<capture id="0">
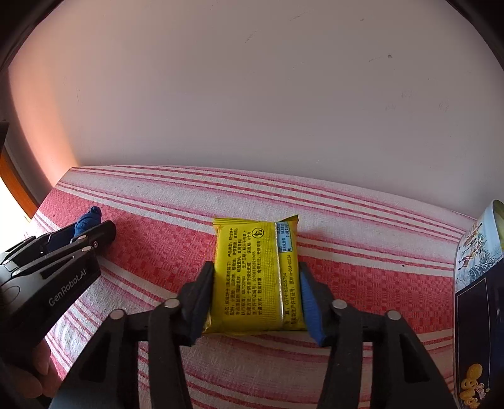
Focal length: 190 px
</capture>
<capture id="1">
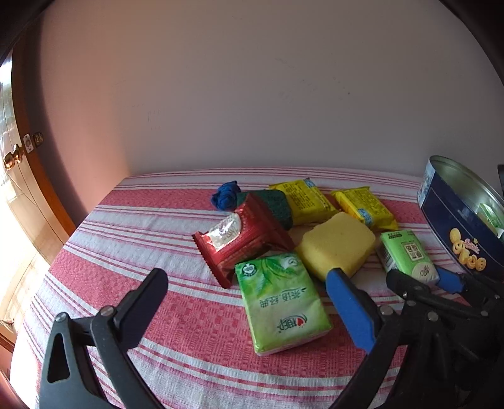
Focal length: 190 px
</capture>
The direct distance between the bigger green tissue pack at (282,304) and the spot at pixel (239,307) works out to 4.5cm.
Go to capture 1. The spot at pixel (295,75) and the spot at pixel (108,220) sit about 38.3cm from each other.
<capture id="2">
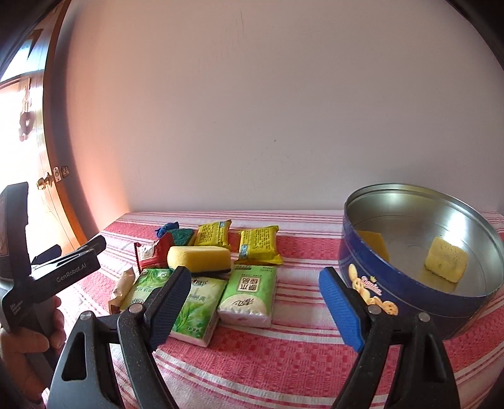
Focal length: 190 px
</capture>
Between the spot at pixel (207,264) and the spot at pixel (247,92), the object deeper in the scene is the spot at pixel (247,92).
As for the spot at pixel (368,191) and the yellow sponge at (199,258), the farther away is the spot at pixel (368,191).
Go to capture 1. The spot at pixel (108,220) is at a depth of 26.1cm.
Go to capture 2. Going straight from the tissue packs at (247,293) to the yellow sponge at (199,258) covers 6.2cm.
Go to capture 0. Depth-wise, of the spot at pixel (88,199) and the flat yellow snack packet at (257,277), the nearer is the flat yellow snack packet at (257,277).
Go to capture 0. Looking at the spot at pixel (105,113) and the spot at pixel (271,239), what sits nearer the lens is the spot at pixel (271,239).
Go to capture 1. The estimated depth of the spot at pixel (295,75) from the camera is 23.6cm.
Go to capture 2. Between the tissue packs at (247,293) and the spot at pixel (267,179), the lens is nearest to the tissue packs at (247,293).
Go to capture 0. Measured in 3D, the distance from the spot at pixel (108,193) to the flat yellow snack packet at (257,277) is 19.0cm.
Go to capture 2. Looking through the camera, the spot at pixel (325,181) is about 33.3cm away.
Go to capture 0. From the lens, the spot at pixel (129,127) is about 19.0cm away.
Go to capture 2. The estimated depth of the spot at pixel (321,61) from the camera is 22.9cm.
